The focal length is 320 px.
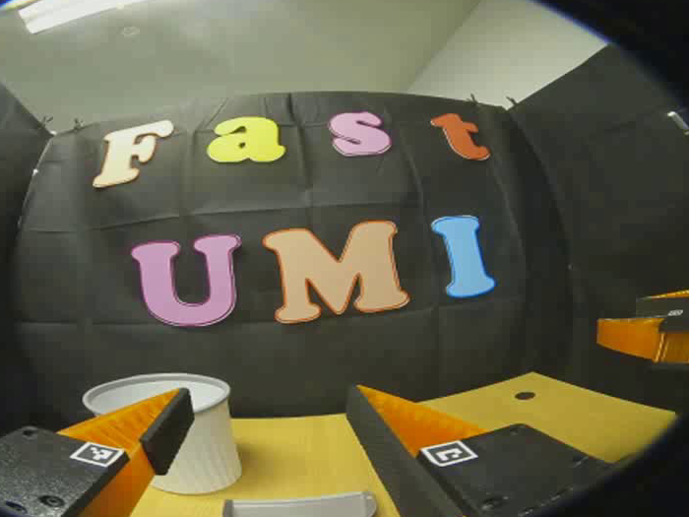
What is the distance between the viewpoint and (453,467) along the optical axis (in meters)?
0.066

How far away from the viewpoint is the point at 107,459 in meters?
0.053

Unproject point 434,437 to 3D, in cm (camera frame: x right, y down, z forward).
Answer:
(3.7, 7.1, 9.4)

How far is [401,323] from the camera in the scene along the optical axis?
2.206ft

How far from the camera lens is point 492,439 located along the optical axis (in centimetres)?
7.8

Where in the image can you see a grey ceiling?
[283,17]

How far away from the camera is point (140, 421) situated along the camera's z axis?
0.090m

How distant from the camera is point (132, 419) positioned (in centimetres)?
9.0

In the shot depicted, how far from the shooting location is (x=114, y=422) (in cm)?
8.2

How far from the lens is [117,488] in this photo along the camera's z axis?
0.164 ft

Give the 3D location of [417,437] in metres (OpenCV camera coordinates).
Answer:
(0.031, 0.071, 0.094)
